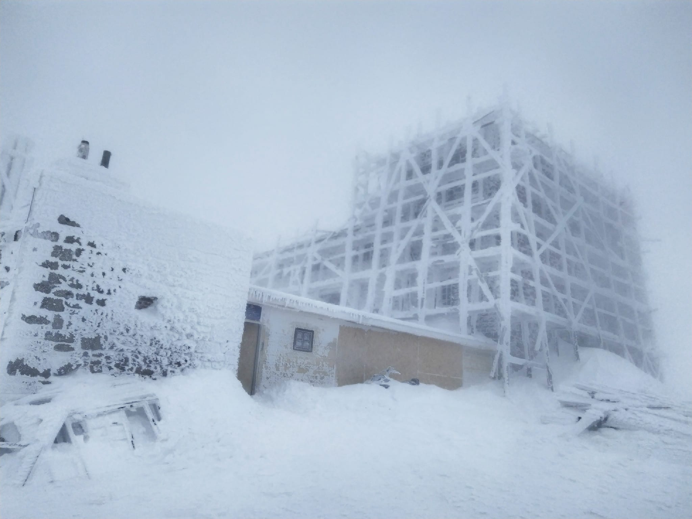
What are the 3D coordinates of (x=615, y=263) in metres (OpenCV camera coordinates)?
(12.56, 0.17, 20.28)

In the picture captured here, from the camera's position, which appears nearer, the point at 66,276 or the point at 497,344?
the point at 66,276

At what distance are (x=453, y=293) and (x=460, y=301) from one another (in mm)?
2162

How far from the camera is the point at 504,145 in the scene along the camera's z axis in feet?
52.9

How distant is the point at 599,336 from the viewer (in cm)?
1728

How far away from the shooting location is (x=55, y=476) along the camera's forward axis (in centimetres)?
445

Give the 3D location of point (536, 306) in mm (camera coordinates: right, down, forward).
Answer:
(6519, 1628, 14930)

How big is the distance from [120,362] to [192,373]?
109cm

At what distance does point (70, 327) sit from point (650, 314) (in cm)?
2442

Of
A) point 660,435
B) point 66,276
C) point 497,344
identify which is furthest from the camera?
point 497,344

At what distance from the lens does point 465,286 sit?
15.1 m

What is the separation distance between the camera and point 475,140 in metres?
18.0

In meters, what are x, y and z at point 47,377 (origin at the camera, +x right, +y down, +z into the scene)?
(-3.89, 1.54, 5.67)

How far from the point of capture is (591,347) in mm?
17453

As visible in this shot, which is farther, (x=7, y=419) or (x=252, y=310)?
(x=252, y=310)

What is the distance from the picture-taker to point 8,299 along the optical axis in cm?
573

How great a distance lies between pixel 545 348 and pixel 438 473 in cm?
1028

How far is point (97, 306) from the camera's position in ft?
20.4

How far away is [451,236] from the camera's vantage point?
55.5 feet

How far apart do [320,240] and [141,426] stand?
16.2 m

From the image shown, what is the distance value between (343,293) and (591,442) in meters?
12.1

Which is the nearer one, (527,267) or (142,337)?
(142,337)

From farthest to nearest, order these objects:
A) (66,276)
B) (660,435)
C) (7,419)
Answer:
(660,435), (66,276), (7,419)
